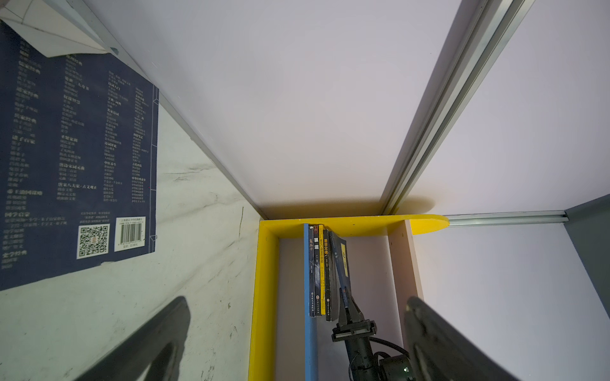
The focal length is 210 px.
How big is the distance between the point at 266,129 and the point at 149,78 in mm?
174

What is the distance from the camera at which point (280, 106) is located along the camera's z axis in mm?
330

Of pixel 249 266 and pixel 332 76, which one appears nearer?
pixel 332 76

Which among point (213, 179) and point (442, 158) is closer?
point (213, 179)

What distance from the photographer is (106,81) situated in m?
0.203

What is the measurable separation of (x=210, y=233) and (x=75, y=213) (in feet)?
0.688

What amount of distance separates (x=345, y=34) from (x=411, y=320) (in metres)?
0.260

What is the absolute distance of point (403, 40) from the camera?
0.803ft

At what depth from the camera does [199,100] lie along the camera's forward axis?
32.4 centimetres

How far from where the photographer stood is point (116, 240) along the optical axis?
20.5 cm

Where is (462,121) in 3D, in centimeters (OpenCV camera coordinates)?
(26.0, -9.9, 34.1)

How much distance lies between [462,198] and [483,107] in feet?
1.207

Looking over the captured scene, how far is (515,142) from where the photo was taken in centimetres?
38.6

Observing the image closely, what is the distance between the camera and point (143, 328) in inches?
2.90

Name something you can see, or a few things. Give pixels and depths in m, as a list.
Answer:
- navy book (340, 260): 0.593 m

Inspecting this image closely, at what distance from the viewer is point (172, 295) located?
28.2 centimetres

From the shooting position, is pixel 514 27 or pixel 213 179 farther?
pixel 213 179

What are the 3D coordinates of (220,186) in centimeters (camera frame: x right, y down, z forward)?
(-15.3, -0.1, 41.6)
